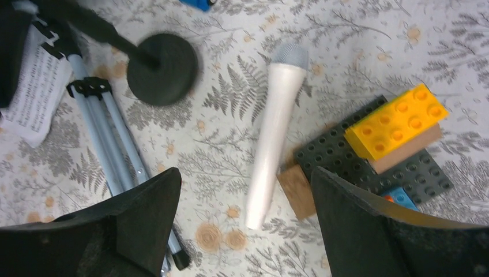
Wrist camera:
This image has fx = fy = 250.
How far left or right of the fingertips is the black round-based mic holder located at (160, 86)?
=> Around 0.123 metres left.
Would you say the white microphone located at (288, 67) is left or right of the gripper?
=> Right, as far as I can tell.
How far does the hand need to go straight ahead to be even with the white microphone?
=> About 0.167 metres along the axis.
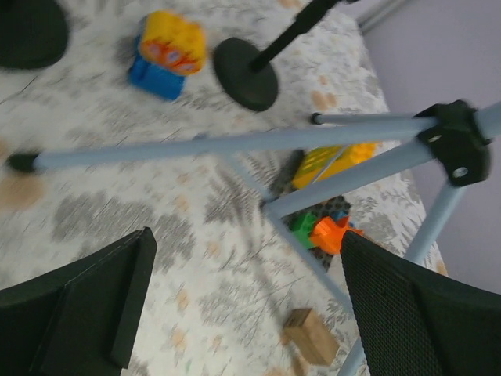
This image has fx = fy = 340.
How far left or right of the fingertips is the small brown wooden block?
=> Around 0.064 metres right.
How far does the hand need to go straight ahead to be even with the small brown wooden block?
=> About 0.037 metres along the axis.
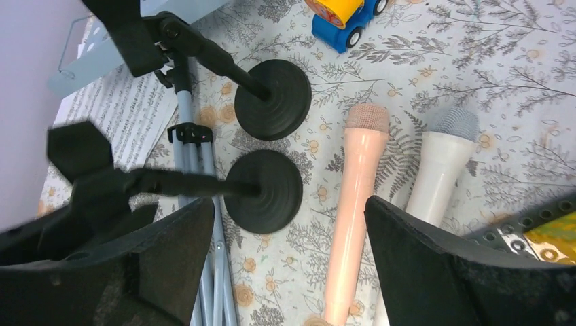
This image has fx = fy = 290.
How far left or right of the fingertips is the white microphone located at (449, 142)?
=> Around 0.143 metres right.
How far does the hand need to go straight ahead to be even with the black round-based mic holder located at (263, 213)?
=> About 0.107 metres along the axis.
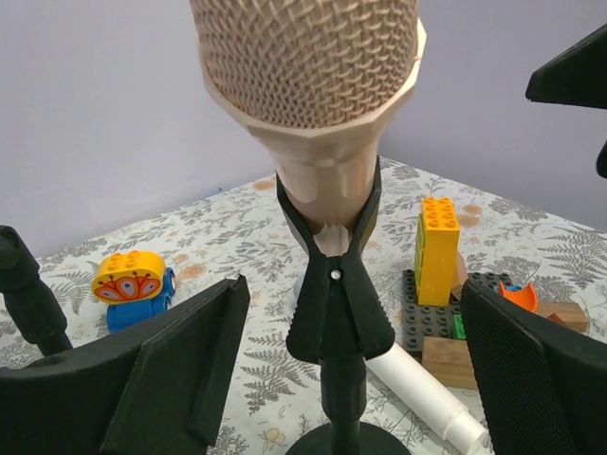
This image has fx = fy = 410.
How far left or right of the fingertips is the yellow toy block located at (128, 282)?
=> Around 0.219 metres left.
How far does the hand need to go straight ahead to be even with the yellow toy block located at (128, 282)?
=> About 0.134 metres along the axis.
